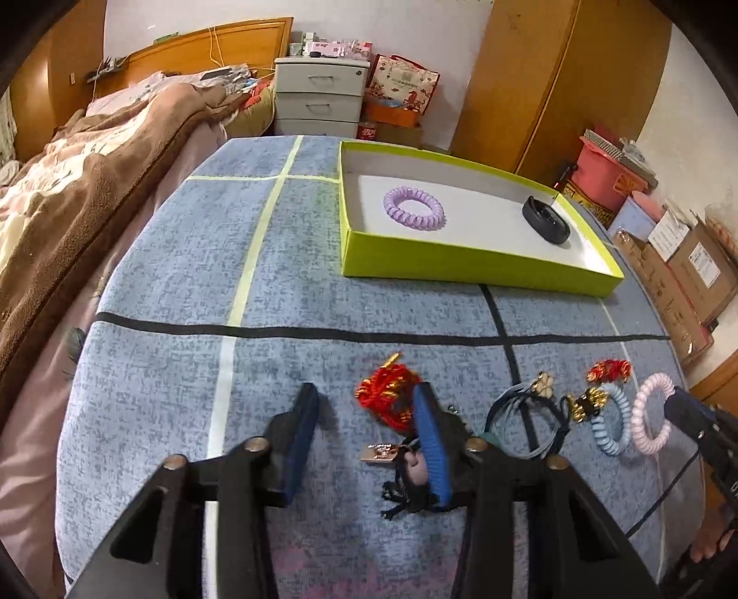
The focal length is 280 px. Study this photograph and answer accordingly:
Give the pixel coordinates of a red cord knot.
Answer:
(388, 396)

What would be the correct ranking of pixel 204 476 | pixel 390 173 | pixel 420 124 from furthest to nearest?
1. pixel 420 124
2. pixel 390 173
3. pixel 204 476

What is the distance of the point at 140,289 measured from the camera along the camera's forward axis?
135 mm

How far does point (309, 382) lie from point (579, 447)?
0.161 m

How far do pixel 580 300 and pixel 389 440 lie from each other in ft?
0.692

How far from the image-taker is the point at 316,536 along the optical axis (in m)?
0.087

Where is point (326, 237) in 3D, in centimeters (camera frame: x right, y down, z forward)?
(-2.6, -5.5, 18.7)

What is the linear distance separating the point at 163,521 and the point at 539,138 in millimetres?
1215

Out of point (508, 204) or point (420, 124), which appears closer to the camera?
point (508, 204)

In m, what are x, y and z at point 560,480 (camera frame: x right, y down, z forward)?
(0.052, 0.044, 0.053)

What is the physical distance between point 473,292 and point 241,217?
0.569 feet

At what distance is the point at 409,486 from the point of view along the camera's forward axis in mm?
96

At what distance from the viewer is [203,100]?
0.511 m

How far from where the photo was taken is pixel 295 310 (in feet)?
0.480

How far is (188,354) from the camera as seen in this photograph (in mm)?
120

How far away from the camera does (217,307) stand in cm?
13.9

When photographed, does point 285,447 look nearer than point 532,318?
Yes

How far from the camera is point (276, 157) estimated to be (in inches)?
9.99
